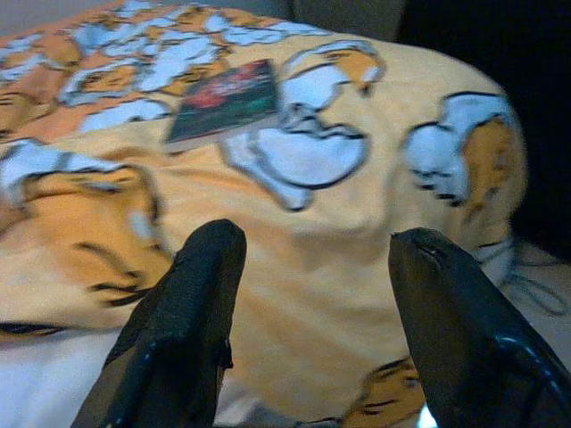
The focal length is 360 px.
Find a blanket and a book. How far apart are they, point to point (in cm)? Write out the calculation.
Blanket: at (395, 138), depth ≈ 40.6 cm
Book: at (233, 102), depth ≈ 44.7 cm
Gap across the image ≈ 19.5 cm
Depth gap = 44.7 − 40.6 = 4.1 cm
Straight-line distance = √(gap across the image² + depth gap²) = √(19.5² + 4.1²) = 19.9 cm
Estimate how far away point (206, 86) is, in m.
0.51
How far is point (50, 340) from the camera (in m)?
0.28
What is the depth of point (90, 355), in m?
0.27
